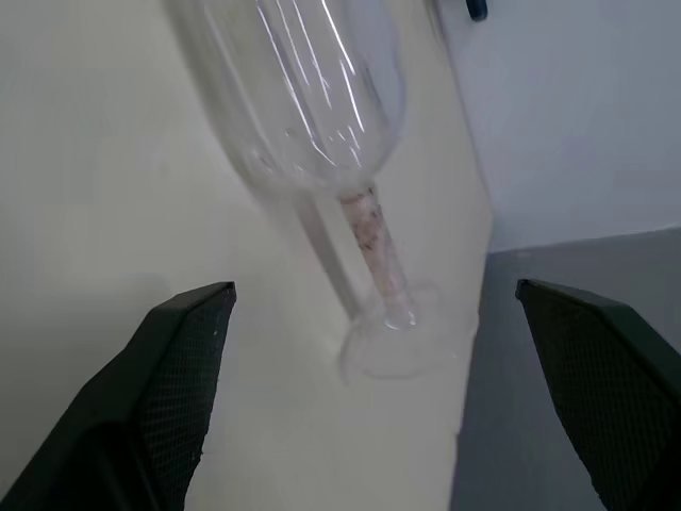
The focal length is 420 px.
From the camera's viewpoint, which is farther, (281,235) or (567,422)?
(281,235)

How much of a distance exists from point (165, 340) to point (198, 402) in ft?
0.062

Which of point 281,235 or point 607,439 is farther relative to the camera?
point 281,235

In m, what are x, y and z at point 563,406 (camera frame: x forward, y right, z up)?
(0.083, 0.046, -0.029)

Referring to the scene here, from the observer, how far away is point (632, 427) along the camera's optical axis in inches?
2.51

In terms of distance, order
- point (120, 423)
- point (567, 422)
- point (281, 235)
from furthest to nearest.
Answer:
point (281, 235) → point (567, 422) → point (120, 423)

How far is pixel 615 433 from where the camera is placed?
6.7cm

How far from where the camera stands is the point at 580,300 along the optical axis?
7.9cm

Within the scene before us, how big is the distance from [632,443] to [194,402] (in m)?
0.073

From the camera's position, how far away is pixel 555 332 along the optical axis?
0.280 ft

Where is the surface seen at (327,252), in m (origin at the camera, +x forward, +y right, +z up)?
(0.212, -0.003, 0.002)

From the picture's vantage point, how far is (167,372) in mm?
66

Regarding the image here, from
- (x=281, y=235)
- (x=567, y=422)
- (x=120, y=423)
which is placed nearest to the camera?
(x=120, y=423)

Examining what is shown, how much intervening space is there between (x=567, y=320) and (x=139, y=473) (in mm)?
79

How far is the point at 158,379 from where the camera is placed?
63 millimetres

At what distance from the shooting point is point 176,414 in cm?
6.9

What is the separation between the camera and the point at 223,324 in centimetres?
9.7

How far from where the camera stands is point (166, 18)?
0.140 meters

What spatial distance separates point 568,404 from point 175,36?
157mm

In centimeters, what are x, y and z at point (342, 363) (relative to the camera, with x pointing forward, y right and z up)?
(20.9, 0.4, -5.3)

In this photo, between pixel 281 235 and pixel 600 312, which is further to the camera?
pixel 281 235

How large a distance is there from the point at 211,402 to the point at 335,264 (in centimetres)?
13.5
